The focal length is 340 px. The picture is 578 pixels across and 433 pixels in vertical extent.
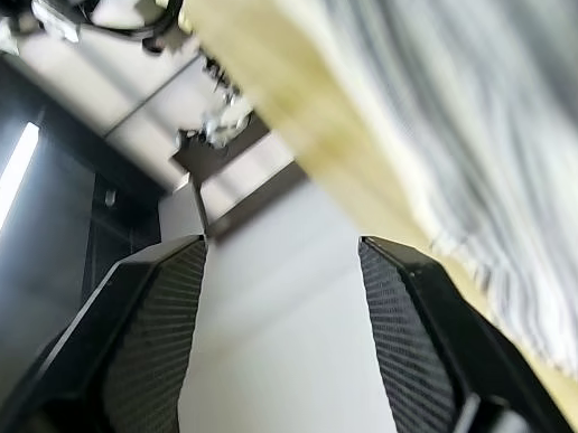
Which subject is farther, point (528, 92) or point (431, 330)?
point (528, 92)

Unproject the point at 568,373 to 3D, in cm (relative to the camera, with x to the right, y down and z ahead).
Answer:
(17.9, 10.1, 21.2)

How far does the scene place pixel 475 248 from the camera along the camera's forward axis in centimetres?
21.2

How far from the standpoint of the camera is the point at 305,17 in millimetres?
220

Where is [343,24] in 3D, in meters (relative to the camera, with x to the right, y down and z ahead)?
(0.027, -0.095, 0.171)

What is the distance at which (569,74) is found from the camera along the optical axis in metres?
0.08

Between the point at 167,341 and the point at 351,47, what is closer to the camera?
the point at 167,341

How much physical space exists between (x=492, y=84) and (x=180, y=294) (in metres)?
0.11

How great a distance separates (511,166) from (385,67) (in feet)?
0.24

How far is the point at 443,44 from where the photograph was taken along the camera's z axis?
0.12 meters

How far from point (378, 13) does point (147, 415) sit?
155 mm

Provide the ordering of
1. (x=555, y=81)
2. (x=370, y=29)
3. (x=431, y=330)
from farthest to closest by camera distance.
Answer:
(x=370, y=29), (x=555, y=81), (x=431, y=330)

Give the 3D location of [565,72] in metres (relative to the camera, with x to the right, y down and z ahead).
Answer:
(0.067, -0.035, 0.082)

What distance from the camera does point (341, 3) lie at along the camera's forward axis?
0.16 meters

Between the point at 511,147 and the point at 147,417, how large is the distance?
0.13m

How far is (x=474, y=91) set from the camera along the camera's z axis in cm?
11.8

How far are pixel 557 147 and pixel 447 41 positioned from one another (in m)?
0.05

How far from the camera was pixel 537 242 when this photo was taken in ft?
0.47

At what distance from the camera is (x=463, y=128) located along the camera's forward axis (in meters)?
0.14

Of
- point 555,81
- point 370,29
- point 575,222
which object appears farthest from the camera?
point 370,29

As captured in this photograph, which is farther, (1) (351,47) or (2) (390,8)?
(1) (351,47)

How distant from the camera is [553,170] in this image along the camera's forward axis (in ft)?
0.35

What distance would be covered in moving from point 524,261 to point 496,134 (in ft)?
0.26
